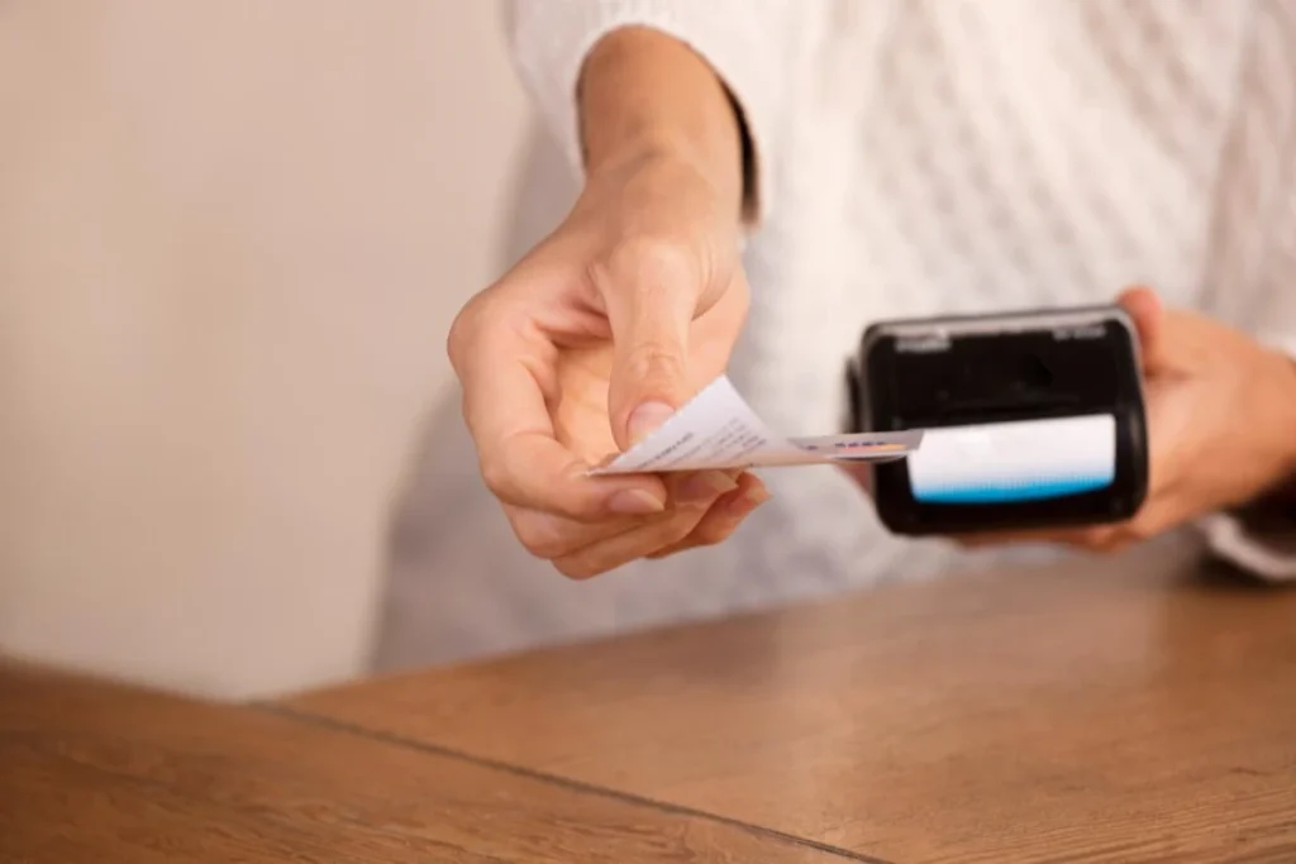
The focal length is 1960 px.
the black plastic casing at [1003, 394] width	6.8 centimeters
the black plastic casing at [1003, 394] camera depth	62.2 centimeters
